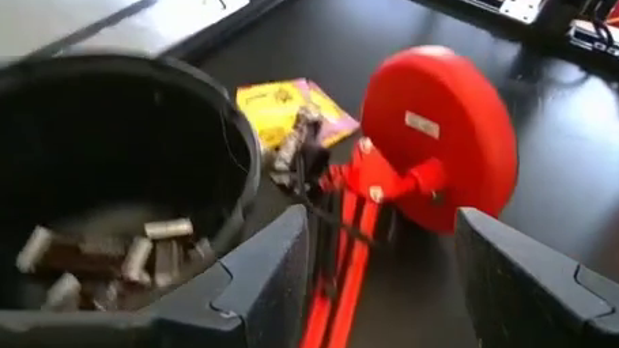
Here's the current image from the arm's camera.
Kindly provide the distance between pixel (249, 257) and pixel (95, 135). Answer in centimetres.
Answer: Just about 25.4 cm.
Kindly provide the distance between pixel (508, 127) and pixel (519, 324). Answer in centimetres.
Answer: Just about 24.1 cm.
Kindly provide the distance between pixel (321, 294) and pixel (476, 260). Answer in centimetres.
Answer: Just about 19.6 cm.
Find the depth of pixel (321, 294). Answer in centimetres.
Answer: It's roughly 27.4 cm from the lens.
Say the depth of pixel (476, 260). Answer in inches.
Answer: That's 3.5 in.
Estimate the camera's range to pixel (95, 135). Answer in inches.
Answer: Depth: 11.5 in.
